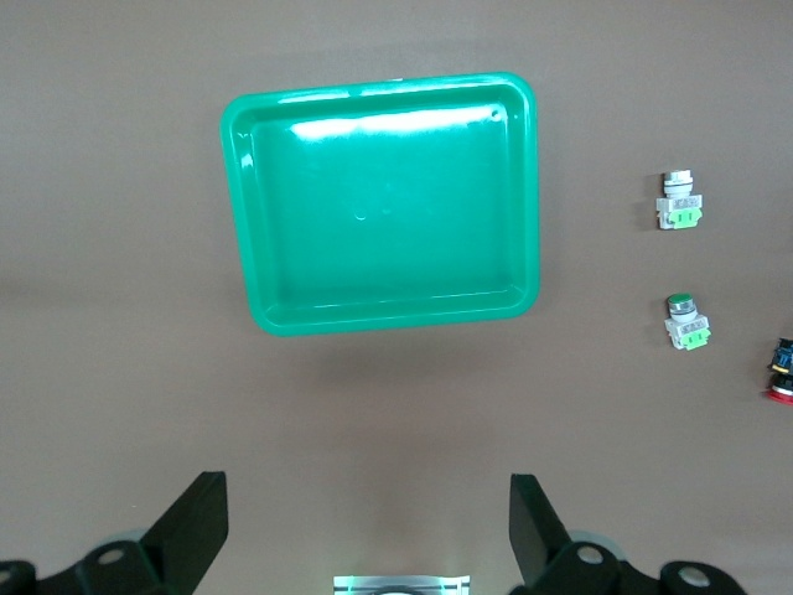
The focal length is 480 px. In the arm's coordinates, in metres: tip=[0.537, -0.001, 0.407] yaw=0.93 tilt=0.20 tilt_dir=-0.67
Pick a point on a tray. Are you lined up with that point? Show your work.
Tray: at (384, 197)
Going straight down, the gripper lands at: (392, 255)
Gap right in the picture ≈ -0.007 m
Gap up in the picture ≈ 0.067 m
Picture right, in the arm's axes = (cos(yaw), sin(yaw)) = (cos(0.93), sin(0.93)) = (0.598, 0.802)
Picture up, in the arm's axes = (-sin(yaw), cos(yaw)) = (-0.802, 0.598)
Move = gap right · picture right + gap up · picture up = -0.007 · (0.598, 0.802) + 0.067 · (-0.802, 0.598) = (-0.058, 0.034) m
New position = tip + move = (0.537, -0.001) + (-0.058, 0.034) = (0.479, 0.033) m
Distance to move = √((-0.058)² + 0.034²) = 0.067 m
Lined up (within 0.02 m)? 0.067 ≥ 0.02, so no
